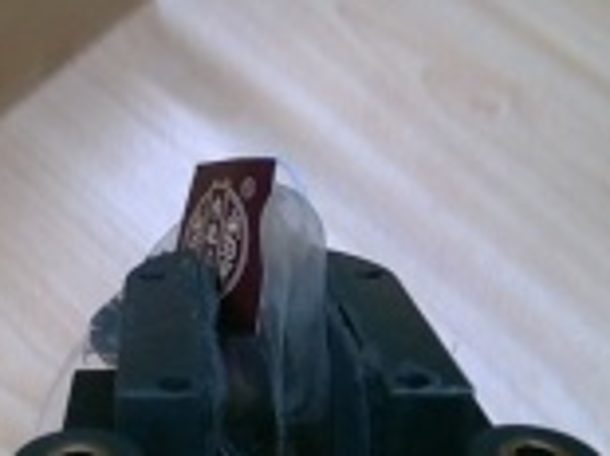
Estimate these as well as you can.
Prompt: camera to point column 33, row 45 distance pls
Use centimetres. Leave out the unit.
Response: 25.6

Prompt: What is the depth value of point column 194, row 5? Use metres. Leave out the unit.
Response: 0.299

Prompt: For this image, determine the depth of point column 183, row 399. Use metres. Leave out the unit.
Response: 0.076

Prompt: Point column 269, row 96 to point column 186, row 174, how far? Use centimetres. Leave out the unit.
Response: 4.1

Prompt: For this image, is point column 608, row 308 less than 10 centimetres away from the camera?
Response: No

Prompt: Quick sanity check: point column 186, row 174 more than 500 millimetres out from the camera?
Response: No

